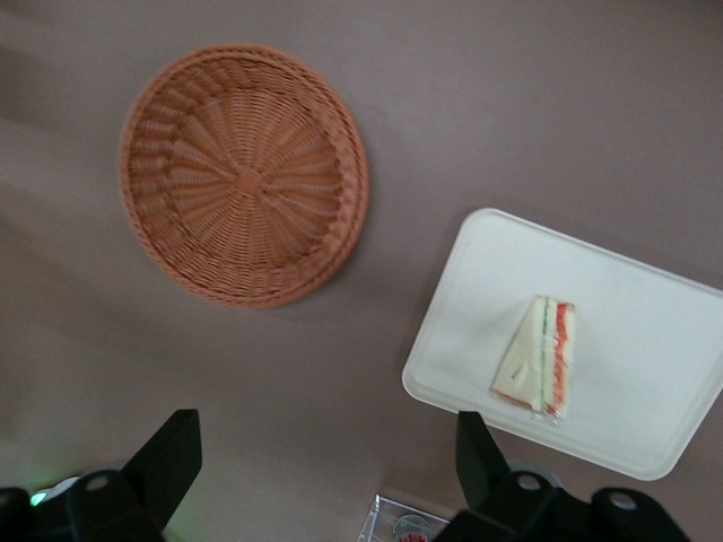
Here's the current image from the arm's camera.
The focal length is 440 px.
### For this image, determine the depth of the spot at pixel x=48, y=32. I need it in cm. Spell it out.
Fifty-three centimetres

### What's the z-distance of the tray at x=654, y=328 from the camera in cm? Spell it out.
Fifty-four centimetres

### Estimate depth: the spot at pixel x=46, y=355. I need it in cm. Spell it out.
Sixty-three centimetres

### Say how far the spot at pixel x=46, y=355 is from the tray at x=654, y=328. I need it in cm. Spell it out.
Eighty-three centimetres

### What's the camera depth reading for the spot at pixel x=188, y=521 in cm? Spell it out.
Sixty-seven centimetres

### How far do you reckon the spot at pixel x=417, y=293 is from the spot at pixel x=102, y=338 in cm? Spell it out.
Forty-five centimetres

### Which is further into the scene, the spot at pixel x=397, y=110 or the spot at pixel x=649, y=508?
The spot at pixel x=397, y=110

